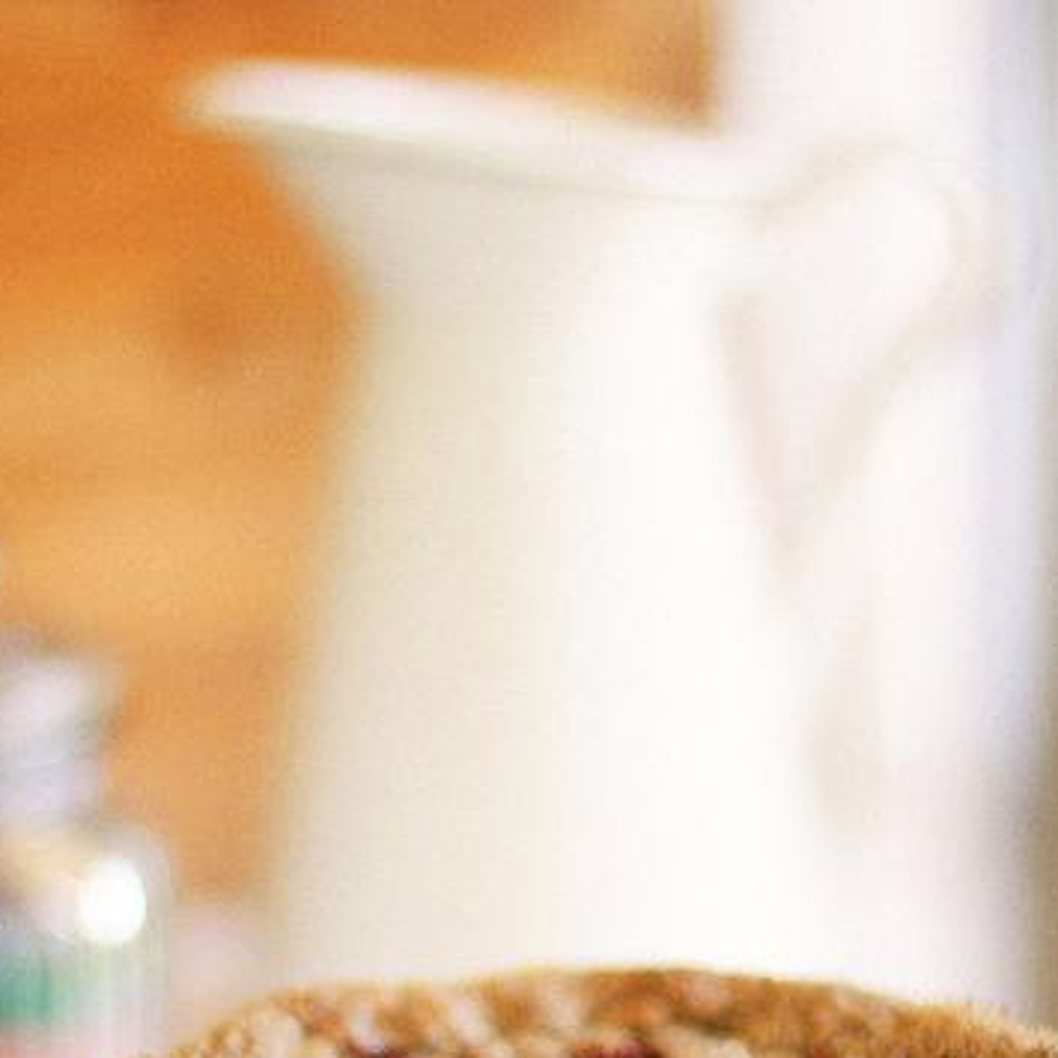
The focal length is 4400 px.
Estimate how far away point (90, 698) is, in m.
1.374
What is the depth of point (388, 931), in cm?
134.7
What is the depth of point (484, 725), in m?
1.338
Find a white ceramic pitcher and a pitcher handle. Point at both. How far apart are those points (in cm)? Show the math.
White ceramic pitcher: at (543, 540), depth ≈ 134.9 cm
Pitcher handle: at (925, 320), depth ≈ 130.5 cm
Gap across the image ≈ 12.8 cm
Depth gap = 134.9 - 130.5 = 4.4 cm
Distance = sqrt(gap across the image^2 + depth gap^2) = sqrt(12.8^2 + 4.4^2) = 13.5 cm
